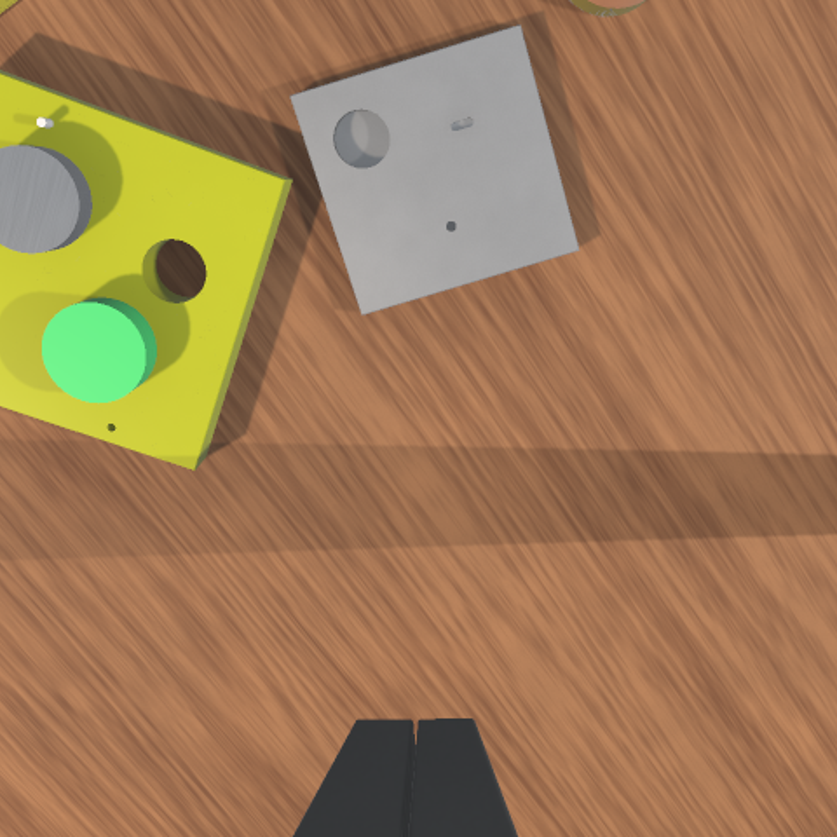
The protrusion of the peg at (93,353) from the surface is 1.7 cm.
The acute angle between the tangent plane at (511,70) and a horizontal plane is 0 deg.
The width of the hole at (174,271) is 3.0 cm.
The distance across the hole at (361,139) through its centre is 2.7 cm.
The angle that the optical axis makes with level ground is 75 deg.
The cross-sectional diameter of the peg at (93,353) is 4.8 cm.
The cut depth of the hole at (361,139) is 0.8 cm.
